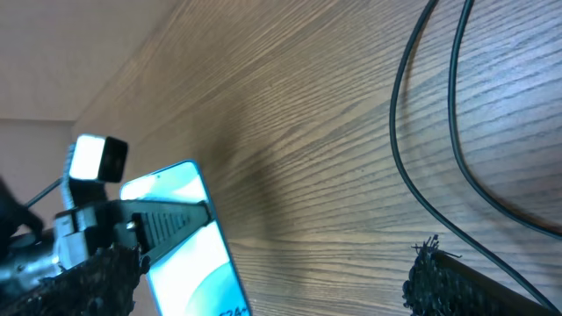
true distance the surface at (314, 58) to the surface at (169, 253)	23.5 cm
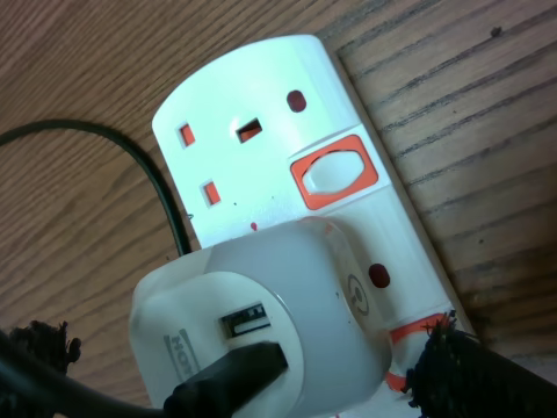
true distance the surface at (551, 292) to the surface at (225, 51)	13.3 cm
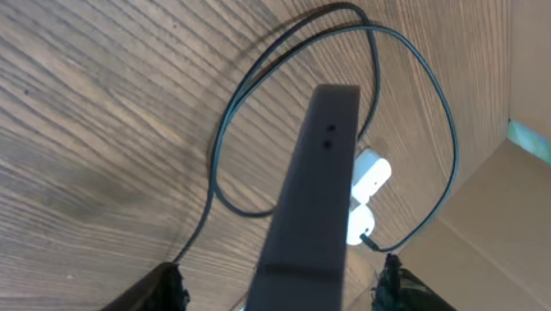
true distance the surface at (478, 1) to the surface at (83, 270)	47.8 cm
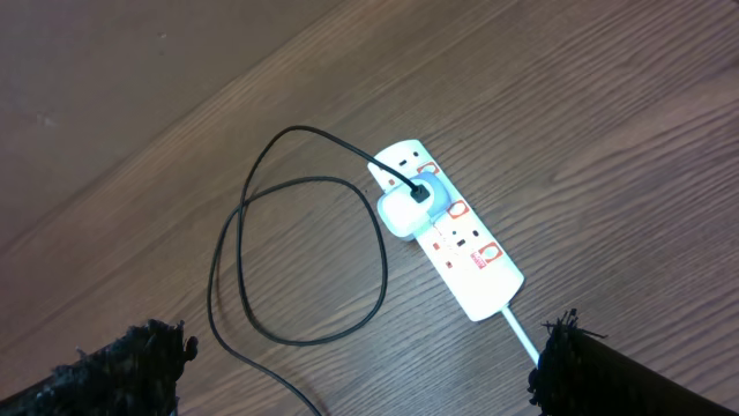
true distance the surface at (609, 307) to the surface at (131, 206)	62.0 cm
